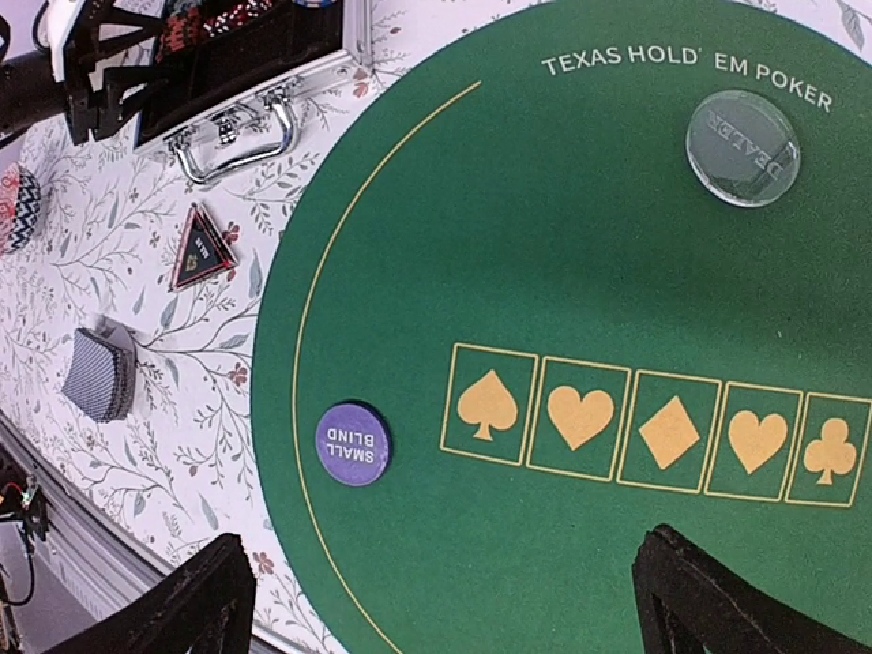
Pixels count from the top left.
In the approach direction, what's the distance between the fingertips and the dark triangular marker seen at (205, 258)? about 22.2 cm
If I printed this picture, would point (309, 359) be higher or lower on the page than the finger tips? higher
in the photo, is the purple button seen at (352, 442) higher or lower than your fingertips higher
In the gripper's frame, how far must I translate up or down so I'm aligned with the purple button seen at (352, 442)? down by 7.6 cm
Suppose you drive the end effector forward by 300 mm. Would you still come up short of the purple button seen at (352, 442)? no
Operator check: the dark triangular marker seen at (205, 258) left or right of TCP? left
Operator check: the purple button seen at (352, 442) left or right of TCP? left
